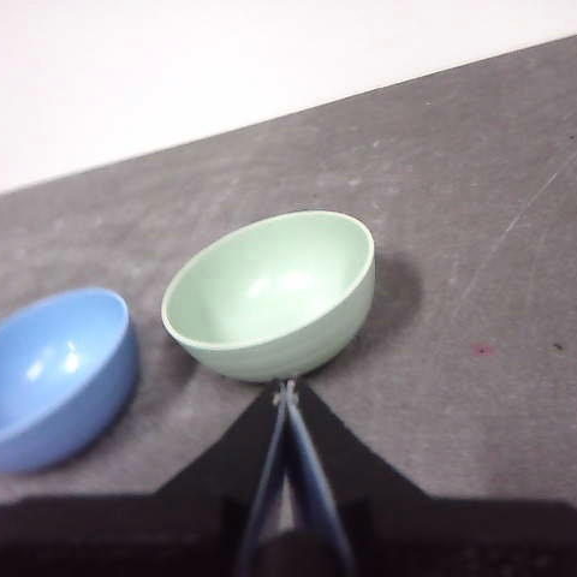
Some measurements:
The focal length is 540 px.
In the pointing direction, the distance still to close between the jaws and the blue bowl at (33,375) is 23.0 cm.
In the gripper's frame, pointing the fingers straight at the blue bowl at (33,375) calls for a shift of 18.4 cm to the left and 13.1 cm down.
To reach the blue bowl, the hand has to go left.
